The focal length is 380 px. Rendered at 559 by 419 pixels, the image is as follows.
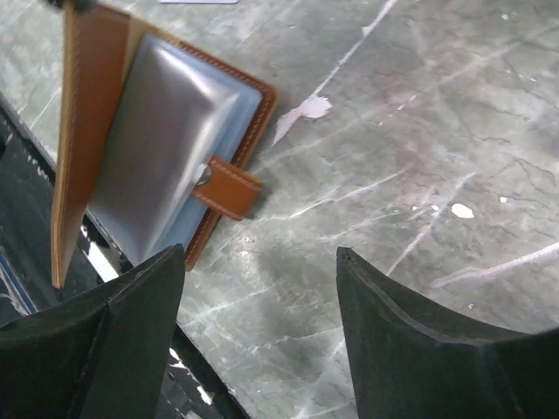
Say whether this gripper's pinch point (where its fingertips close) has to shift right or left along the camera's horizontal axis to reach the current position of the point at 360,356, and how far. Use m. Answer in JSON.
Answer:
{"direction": "right", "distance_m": 0.031}

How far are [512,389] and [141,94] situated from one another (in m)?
0.171

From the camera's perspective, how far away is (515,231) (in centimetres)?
14.9

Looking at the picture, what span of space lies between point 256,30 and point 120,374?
0.564ft

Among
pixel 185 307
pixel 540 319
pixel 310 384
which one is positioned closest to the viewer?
pixel 540 319

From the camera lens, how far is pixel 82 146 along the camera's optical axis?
13.8 centimetres

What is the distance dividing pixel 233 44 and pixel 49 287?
0.595 ft

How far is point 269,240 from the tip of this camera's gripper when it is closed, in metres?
0.035

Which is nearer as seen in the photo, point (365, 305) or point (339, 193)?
point (365, 305)

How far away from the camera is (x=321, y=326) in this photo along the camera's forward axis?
0.562 feet

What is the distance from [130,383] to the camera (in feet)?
0.308

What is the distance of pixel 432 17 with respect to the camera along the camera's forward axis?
0.166 m

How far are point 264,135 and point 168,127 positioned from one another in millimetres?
47

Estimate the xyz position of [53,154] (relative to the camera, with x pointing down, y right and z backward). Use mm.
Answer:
(-35, -145, -239)

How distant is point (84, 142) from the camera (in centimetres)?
13.8

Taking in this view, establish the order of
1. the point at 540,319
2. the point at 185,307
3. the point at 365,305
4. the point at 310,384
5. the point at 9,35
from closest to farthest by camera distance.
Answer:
the point at 365,305
the point at 540,319
the point at 310,384
the point at 185,307
the point at 9,35

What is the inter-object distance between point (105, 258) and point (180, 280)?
97 mm

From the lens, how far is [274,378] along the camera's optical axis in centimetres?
17.7

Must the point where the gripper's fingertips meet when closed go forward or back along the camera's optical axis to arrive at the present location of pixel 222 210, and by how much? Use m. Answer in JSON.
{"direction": "forward", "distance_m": 0.024}

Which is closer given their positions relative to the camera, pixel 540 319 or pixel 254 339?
pixel 540 319

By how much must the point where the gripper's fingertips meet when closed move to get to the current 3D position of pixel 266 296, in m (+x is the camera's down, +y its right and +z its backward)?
(0.024, 0.002, -0.032)

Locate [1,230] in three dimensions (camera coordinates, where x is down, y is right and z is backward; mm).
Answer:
(14, -184, -245)

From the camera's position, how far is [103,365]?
0.079 metres

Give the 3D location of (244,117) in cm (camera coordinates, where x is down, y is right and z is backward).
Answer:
(-4.1, -1.6, -16.9)

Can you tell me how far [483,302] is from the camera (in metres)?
0.150

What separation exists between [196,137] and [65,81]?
0.196 feet

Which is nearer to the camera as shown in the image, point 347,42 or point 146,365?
point 146,365
